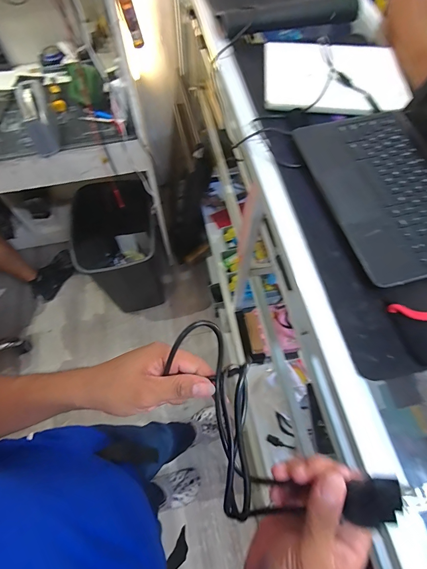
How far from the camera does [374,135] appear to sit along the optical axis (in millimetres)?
502

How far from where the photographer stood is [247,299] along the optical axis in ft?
3.83

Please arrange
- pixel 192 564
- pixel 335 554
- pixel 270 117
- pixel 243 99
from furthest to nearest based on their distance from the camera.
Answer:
pixel 192 564
pixel 243 99
pixel 270 117
pixel 335 554

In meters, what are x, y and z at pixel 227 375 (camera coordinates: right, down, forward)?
(0.014, 0.092, 0.312)

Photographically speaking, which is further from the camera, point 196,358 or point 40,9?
point 40,9

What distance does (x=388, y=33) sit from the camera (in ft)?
2.08

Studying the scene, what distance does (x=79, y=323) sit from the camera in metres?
1.49

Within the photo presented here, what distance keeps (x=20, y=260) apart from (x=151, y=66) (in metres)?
0.96

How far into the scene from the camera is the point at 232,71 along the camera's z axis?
2.136ft

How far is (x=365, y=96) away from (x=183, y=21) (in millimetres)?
885

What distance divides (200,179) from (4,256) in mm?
849

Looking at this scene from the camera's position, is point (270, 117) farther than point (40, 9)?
No

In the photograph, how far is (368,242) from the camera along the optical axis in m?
0.42

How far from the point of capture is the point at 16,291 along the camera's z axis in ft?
4.91

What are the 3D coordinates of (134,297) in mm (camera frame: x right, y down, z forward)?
(-422, 69, 1646)

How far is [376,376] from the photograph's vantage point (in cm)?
36.1

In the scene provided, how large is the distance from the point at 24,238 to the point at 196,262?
87.7 cm

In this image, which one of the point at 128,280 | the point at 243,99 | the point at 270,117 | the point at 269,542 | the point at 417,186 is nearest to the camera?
the point at 269,542

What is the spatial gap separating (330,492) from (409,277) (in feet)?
0.93

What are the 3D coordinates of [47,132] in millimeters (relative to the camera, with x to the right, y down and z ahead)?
(-480, -440, 890)

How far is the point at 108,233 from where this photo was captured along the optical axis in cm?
147.8

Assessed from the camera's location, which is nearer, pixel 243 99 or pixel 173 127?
pixel 243 99

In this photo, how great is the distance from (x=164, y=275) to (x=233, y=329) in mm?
595
